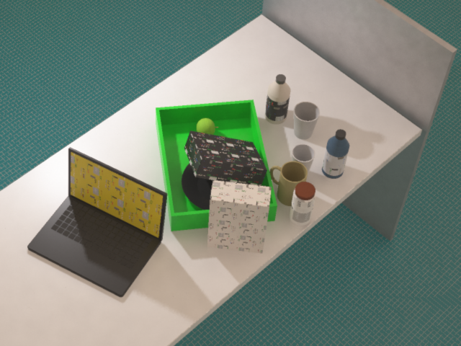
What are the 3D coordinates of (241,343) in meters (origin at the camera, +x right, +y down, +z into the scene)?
(0.037, 0.571, 3.227)

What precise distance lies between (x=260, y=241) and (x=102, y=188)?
18.13 inches

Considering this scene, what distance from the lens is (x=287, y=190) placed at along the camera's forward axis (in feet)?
8.995

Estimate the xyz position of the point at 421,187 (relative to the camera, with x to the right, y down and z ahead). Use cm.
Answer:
(72.6, 5.3, 366.7)

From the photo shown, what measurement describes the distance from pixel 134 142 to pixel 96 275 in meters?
0.483

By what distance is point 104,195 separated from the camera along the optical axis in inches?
105.67

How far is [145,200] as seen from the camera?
2608 mm

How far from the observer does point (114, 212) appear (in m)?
2.709

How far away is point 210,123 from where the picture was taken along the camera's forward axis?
289.4 cm

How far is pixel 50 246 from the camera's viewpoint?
2658mm

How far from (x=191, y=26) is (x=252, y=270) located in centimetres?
173.6

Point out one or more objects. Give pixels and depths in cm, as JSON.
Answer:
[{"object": "jar", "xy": [302, 203], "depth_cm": 266.6}, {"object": "box", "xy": [225, 158], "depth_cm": 269.1}]

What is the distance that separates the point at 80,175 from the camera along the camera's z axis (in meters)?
2.680

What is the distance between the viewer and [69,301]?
257.0 cm

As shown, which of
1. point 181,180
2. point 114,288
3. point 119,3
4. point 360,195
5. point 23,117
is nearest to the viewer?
point 114,288

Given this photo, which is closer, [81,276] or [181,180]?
[81,276]

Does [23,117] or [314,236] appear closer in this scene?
[314,236]

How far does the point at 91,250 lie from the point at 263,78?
83.7cm
